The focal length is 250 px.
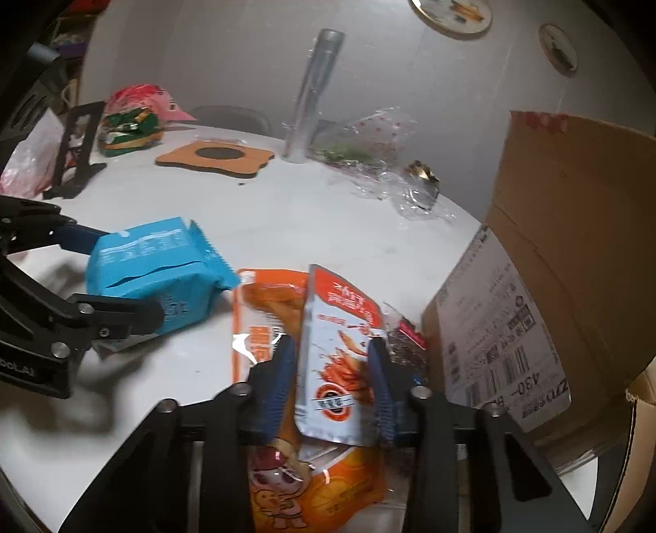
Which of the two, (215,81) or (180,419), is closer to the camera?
(180,419)

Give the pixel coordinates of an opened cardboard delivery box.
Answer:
(565, 262)

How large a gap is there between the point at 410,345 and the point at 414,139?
3.550 ft

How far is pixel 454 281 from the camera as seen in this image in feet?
0.539

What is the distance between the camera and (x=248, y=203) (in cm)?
27.9

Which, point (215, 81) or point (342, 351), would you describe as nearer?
point (342, 351)

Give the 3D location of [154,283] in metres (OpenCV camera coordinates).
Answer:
(-0.086, 0.002, 0.105)

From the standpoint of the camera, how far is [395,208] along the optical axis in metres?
0.412

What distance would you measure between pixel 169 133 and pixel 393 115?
0.560 m

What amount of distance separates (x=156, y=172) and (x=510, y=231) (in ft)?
1.375

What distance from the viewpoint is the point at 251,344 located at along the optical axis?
0.452 feet

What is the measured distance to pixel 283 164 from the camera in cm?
44.2

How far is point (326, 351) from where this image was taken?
0.121m

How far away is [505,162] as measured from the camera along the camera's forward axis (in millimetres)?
116

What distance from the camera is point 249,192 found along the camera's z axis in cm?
30.5

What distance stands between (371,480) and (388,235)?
0.281 meters

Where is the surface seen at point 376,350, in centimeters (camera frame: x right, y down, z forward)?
(2.2, 3.1, 10.6)

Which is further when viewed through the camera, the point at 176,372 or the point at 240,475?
the point at 176,372
